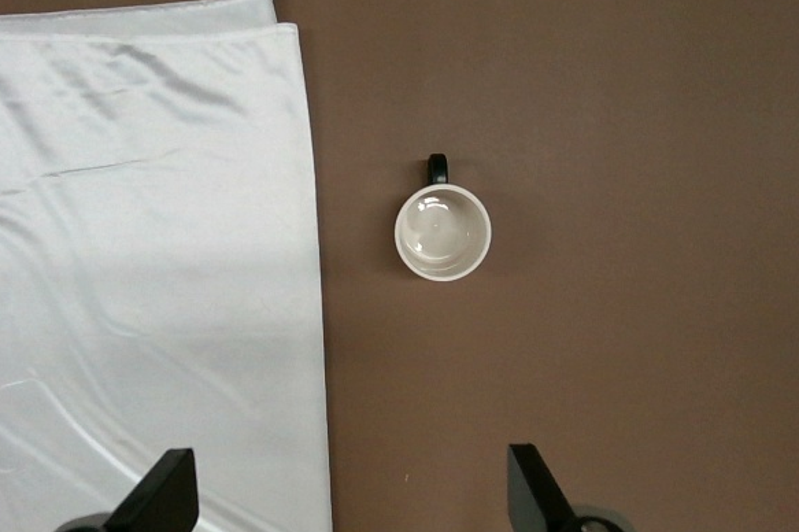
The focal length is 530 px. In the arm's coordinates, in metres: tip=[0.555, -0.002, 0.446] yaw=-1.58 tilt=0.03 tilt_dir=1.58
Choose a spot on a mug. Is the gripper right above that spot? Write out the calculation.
Mug: at (443, 232)
Where the gripper would land: (385, 268)
Error right in the picture ≈ 0.066 m
Error up in the picture ≈ 0.041 m
Picture right, in the arm's axes = (cos(yaw), sin(yaw)) = (cos(-1.58), sin(-1.58)) = (-0.009, -1.000)
Picture up, in the arm's axes = (-sin(yaw), cos(yaw)) = (1.000, -0.009)
Move = error right × picture right + error up × picture up = 0.066 × (-0.009, -1.000) + 0.041 × (1.000, -0.009) = (0.040, -0.066) m
Target = tip + move = (0.555, -0.002) + (0.040, -0.066) = (0.595, -0.068) m
Distance to move = √(0.040² + (-0.066)²) = 0.077 m
Lined up (within 0.02 m)? 0.077 ≥ 0.02, so no
